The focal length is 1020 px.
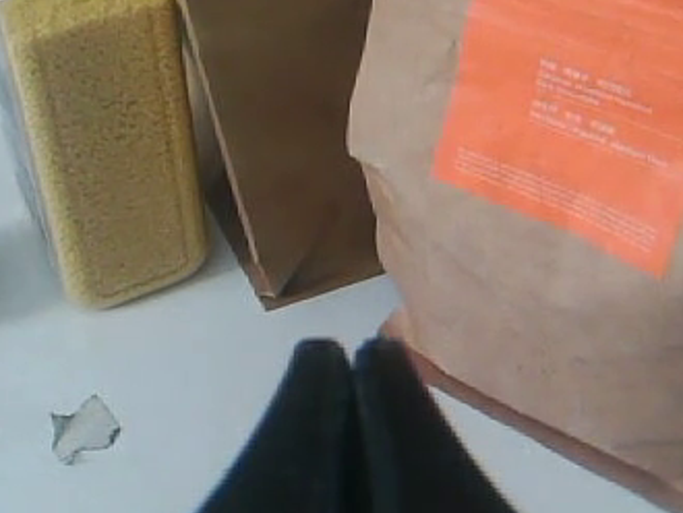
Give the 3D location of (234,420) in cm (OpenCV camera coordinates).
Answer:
(-3.4, 5.2, 33.4)

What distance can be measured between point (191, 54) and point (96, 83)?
0.031 m

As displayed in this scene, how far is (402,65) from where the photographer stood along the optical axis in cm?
28.6

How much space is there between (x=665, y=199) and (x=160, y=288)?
0.658 ft

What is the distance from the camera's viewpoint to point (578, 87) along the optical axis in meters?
0.249

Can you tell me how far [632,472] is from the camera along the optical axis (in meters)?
0.310

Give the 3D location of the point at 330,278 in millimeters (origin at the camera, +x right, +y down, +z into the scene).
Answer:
(-4, 8, 372)

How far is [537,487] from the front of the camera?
1.032ft

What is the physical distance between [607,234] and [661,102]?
0.038 metres

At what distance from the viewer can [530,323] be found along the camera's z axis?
0.294 meters

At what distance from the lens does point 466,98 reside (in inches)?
10.78

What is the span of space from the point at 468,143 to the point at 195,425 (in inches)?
5.09

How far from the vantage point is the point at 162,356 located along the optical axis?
0.355 meters

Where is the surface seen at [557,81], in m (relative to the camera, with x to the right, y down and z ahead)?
(0.054, -0.044, 0.253)

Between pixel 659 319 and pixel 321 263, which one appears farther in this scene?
pixel 321 263

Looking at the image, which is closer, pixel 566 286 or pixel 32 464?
pixel 566 286

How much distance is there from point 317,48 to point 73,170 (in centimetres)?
9.0

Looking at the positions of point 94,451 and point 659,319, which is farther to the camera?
point 94,451

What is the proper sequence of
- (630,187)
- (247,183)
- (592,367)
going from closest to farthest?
(630,187)
(592,367)
(247,183)

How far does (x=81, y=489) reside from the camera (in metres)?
0.316

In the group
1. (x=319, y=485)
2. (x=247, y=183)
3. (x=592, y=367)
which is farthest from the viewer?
(x=247, y=183)

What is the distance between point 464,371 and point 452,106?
0.098 m

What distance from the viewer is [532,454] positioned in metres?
0.323
